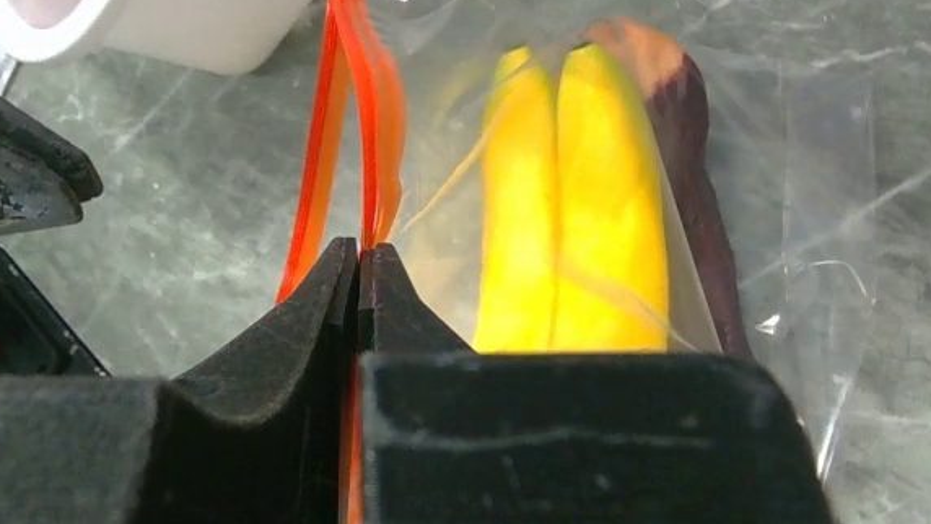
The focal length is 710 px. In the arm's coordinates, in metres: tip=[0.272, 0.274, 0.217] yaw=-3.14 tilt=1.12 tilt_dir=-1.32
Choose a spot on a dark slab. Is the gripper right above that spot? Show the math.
Dark slab: pixel (684, 132)
Where the gripper would land: (531, 279)
Gap right in the picture: about 0.053 m
Gap up in the picture: about 0.061 m
Picture right, in the arm's axes = (cos(yaw), sin(yaw)) = (cos(-3.14), sin(-3.14)) = (-1.000, -0.002)
Picture up, in the arm's axes = (-sin(yaw), cos(yaw)) = (0.002, -1.000)
Move = gap right * picture right + gap up * picture up = 0.053 * (-1.000, -0.002) + 0.061 * (0.002, -1.000) = (-0.053, -0.061) m
Target = tip + move = (0.272, 0.274) + (-0.053, -0.061) = (0.219, 0.213) m
Distance to move = sqrt((-0.053)^2 + (-0.061)^2) = 0.081 m
Lined up (within 0.02 m)? 0.081 >= 0.02, so no
